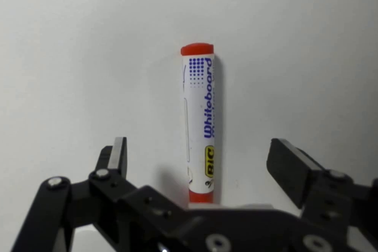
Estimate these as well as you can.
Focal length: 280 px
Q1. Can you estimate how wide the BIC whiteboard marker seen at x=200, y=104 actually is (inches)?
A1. Approximately 0.7 in.

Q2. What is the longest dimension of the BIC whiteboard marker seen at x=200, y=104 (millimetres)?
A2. It measures roughly 109 mm.

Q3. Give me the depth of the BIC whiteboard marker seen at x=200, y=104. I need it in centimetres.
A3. 17.2 cm or so.

